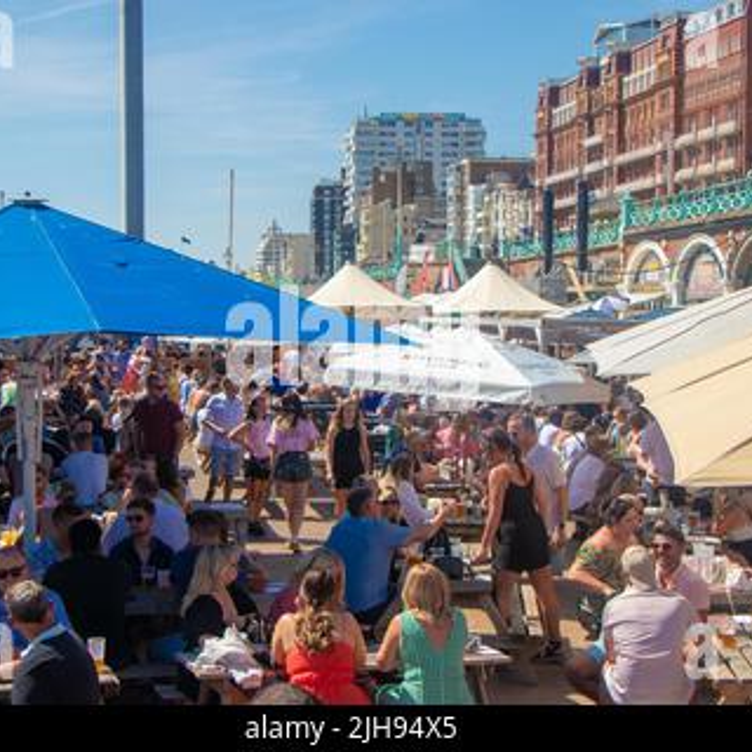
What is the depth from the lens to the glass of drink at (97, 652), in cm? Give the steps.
Opposite edges: (98, 637), (98, 672)
Actual span parallel to the image plane ~ 17.4 cm
Apparent span = 672 - 637 = 35 px
Focal length ~ 1200 px
Distance from the camera = focal length * actual span / apparent span = 1200 * 17.4 / 35 = 596.6 cm
